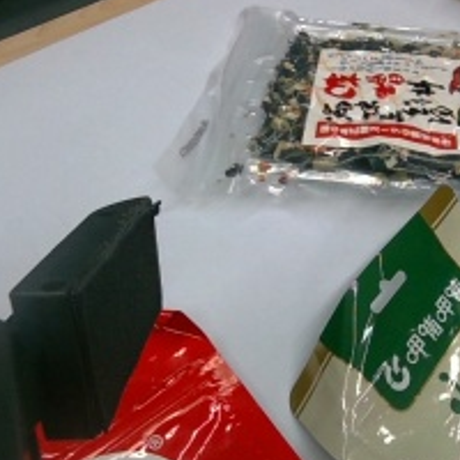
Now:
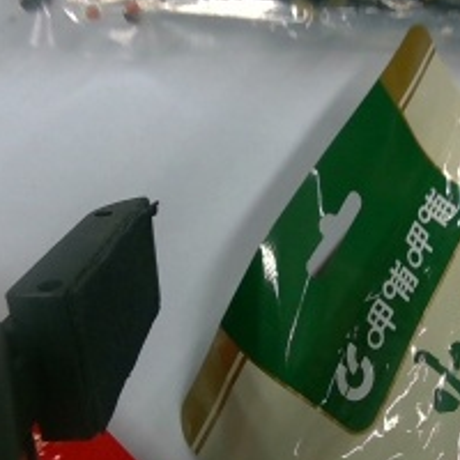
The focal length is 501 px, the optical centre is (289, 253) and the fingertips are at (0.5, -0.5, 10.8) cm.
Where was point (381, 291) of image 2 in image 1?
[417, 329]
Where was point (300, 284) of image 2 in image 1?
[367, 314]
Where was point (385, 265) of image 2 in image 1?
[420, 315]
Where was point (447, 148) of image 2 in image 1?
out of view
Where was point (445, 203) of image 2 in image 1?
out of view
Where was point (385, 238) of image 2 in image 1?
[421, 300]
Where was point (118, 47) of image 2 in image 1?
[273, 196]
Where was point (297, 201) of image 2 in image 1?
[368, 268]
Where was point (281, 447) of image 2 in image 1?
[349, 407]
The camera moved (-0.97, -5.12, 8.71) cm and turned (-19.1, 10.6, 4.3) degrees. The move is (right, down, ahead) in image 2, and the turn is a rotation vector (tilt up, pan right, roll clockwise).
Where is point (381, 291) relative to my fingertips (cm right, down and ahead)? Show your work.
Match in image 1: (417, 329)
Lens distortion: small
Corrected for the turn = (417, 329) rotated by (19.1, -10.6, -4.3) degrees = (320, 154)
Shift in y = 154 - 291 = -137 px
Pixels from centre = 154 - 253 = -99 px
Depth = (focal length * move down - pixels from centre * move ahead) / shift = (501 * (-5.12) - (-99) * 8.71) / (-137) = (-2565.12 - (-862.29)) / (-137) = -1702.83 / (-137) = 12.4 cm
Right of the camera = (x - centre x) * depth / focal length = (381 - 289) * 12.4 / 501 = 2.3 cm
Down from the camera = (y - centre y) * depth / focal length = (291 - 253) * 12.4 / 501 = 0.9 cm
From the fingertips = (right, down, depth) - fingertips = (2.3, 0.9, 12.4) - (0.5, -0.5, 10.8) = (1.8, 1.4, 1.6) cm
If I closed now, would that point be between the fingertips? no
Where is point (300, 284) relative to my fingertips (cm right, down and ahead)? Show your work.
Match in image 1: (367, 314)
Lens distortion: small
Corrected for the turn = (367, 314) rotated by (19.1, -10.6, -4.3) degrees = (271, 142)
Shift in y = 142 - 284 = -142 px
Pixels from centre = 142 - 253 = -111 px
Depth = (focal length * move down - pixels from centre * move ahead) / shift = (501 * (-5.12) - (-111) * 8.71) / (-142) = (-2565.12 - (-966.81)) / (-142) = -1598.31 / (-142) = 11.3 cm
Right of the camera = (x - centre x) * depth / focal length = (300 - 289) * 11.3 / 501 = 0.2 cm
Down from the camera = (y - centre y) * depth / focal length = (284 - 253) * 11.3 / 501 = 0.7 cm
From the fingertips = (right, down, depth) - fingertips = (0.2, 0.7, 11.3) - (0.5, -0.5, 10.8) = (-0.3, 1.2, 0.5) cm
If I closed now, would that point be between the fingertips? maybe
